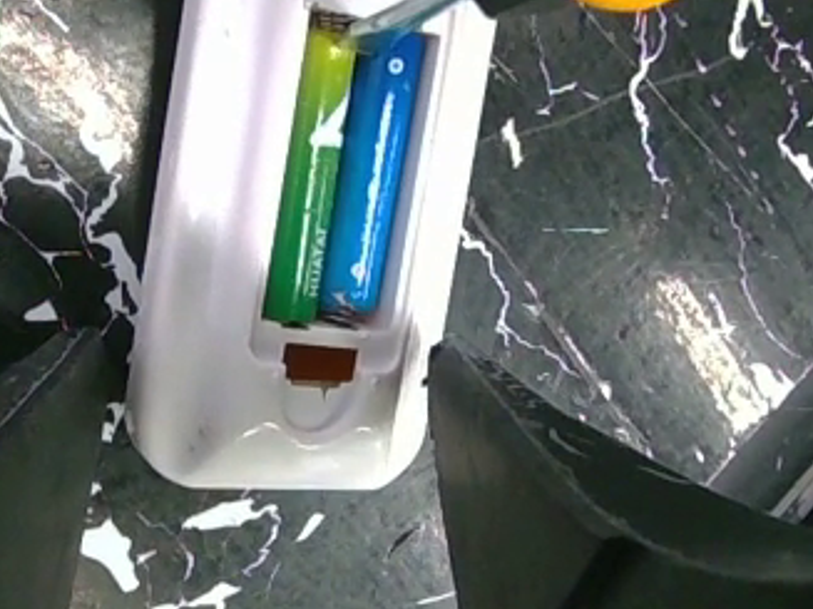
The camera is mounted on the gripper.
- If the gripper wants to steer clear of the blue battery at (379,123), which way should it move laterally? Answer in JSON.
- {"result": "left"}
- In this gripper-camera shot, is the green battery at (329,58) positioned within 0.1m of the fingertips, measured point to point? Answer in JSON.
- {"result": true}
